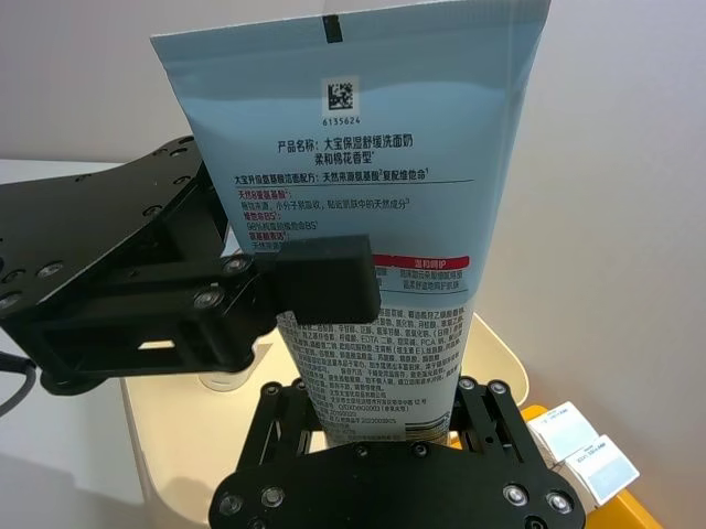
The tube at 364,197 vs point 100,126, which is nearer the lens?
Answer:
the tube at 364,197
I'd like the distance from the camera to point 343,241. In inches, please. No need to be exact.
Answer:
4 inches
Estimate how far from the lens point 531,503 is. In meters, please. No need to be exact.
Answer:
0.11 meters
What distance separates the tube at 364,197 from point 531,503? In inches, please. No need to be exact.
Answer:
3 inches
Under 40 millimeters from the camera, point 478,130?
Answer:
nope
